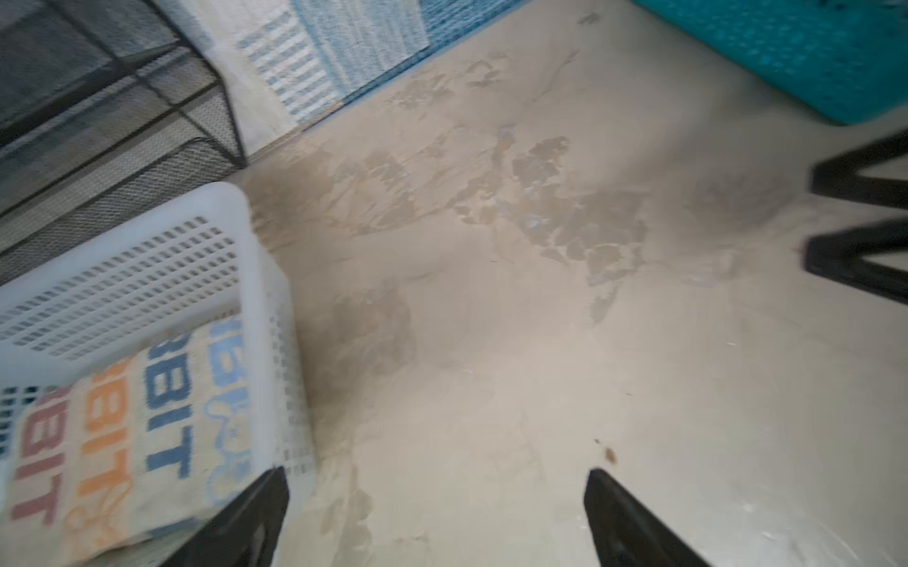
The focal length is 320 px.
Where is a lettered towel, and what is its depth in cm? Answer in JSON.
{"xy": [134, 447], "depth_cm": 25.3}
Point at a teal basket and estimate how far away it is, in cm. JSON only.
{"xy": [799, 38], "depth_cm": 24.0}
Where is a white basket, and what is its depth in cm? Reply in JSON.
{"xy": [181, 268], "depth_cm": 29.6}
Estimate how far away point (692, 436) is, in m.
0.217
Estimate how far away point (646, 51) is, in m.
0.320
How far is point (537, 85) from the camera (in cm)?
33.9
